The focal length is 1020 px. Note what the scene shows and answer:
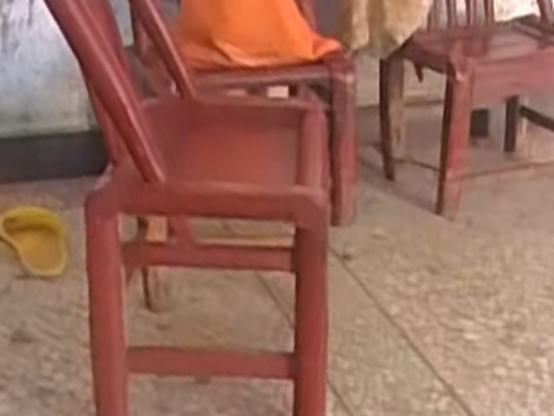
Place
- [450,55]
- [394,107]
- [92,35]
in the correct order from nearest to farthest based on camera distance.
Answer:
1. [92,35]
2. [450,55]
3. [394,107]

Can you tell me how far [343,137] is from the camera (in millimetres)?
1775

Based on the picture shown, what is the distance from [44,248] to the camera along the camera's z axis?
1694mm

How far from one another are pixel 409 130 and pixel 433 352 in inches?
28.39

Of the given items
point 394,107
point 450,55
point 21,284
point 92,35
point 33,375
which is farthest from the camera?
point 394,107

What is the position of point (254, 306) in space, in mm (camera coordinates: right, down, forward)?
(-35, 151, 1577)

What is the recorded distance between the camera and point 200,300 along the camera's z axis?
162.5 cm

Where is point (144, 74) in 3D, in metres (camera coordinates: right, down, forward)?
(-0.212, -0.212, 1.624)

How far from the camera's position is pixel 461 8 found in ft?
7.61

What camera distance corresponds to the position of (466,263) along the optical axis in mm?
1705

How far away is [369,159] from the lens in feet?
6.77

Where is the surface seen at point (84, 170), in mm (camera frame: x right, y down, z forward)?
(-366, -71, 1954)

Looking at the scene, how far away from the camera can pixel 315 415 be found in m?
1.23

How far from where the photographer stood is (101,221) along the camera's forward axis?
3.689 feet

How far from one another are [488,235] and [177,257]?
84.2cm

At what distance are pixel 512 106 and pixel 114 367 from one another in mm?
1147

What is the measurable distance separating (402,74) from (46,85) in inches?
27.14

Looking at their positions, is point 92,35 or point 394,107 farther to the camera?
point 394,107

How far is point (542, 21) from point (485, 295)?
80.3 cm

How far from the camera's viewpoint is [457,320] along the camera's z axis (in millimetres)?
1531

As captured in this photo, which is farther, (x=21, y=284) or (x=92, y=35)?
(x=21, y=284)

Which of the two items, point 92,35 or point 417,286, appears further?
point 417,286

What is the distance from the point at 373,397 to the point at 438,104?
0.85 metres
